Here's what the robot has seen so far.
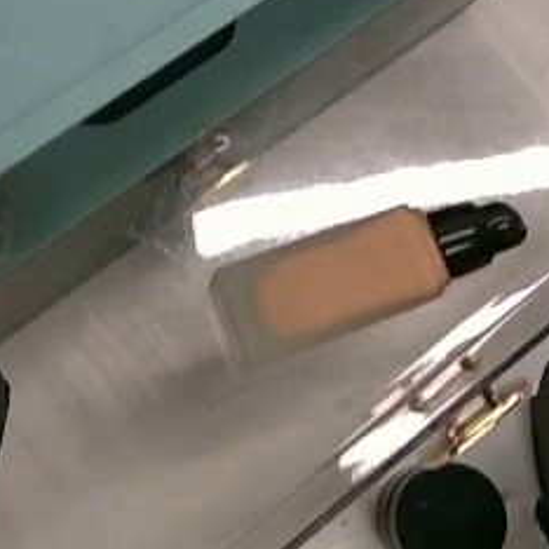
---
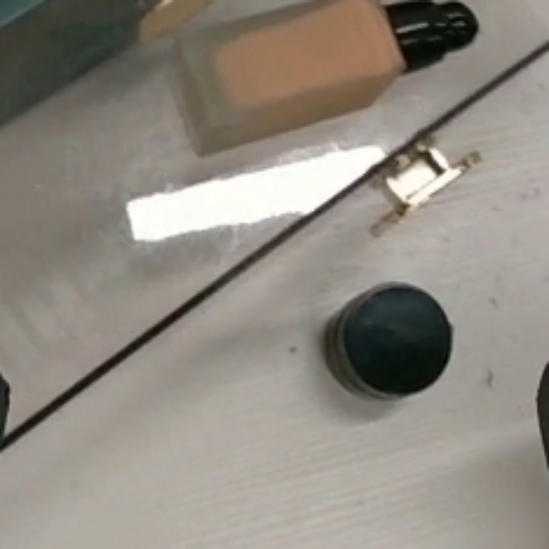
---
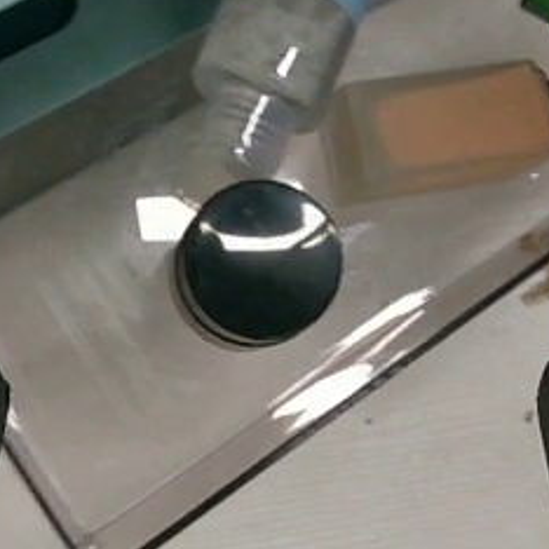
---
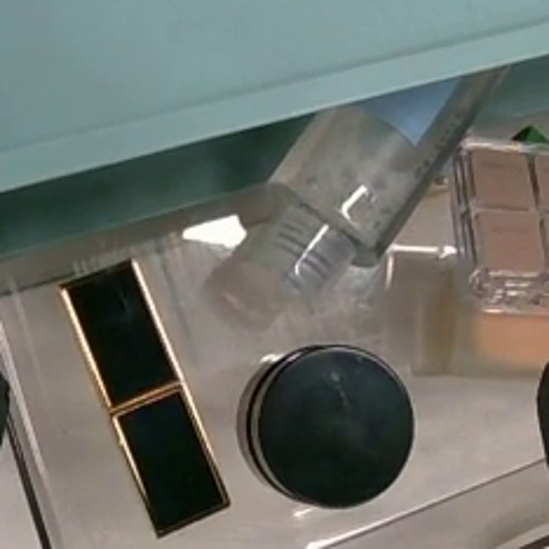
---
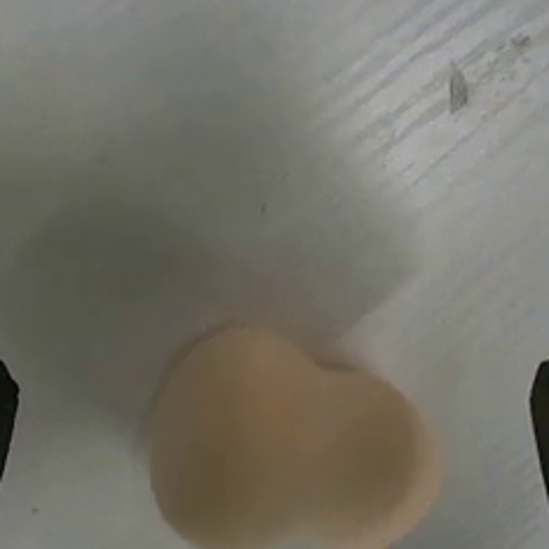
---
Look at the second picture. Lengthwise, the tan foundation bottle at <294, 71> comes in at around 0.101 m.
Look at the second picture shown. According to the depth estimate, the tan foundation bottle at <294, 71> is 0.284 m from the camera.
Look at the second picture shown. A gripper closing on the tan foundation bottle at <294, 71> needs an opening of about 0.039 m.
